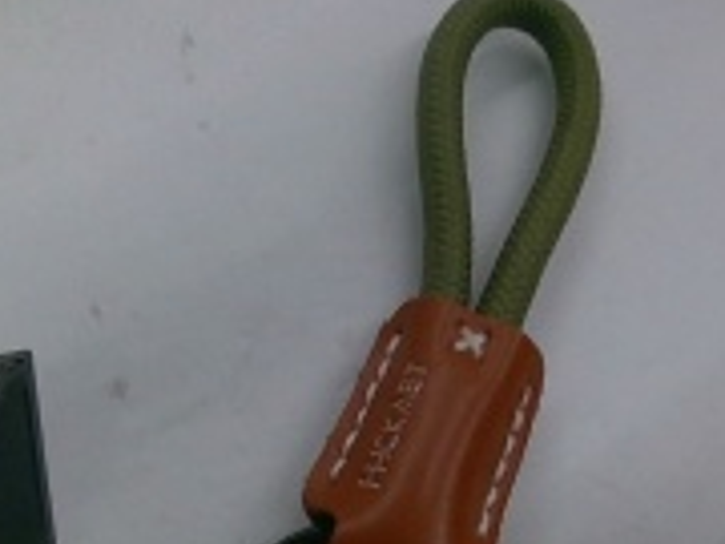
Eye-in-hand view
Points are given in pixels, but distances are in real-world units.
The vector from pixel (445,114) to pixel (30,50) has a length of 3 inches.
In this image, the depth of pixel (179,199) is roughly 5 inches.
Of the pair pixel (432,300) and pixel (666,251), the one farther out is pixel (666,251).
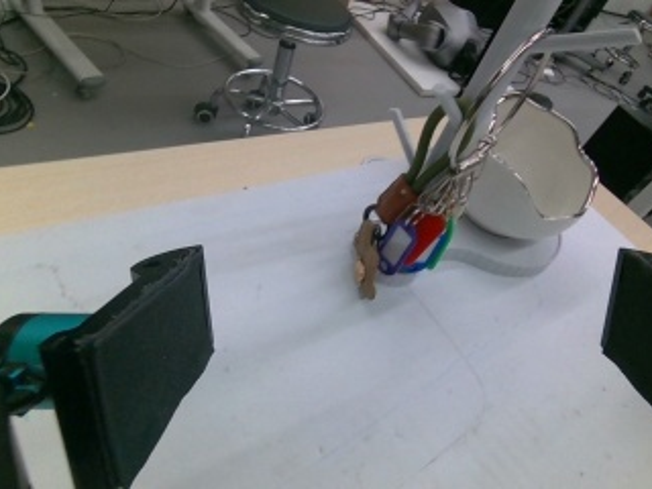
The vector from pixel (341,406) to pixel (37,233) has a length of 8 inches.
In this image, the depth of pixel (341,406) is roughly 10 inches.
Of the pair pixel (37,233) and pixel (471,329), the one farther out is pixel (471,329).
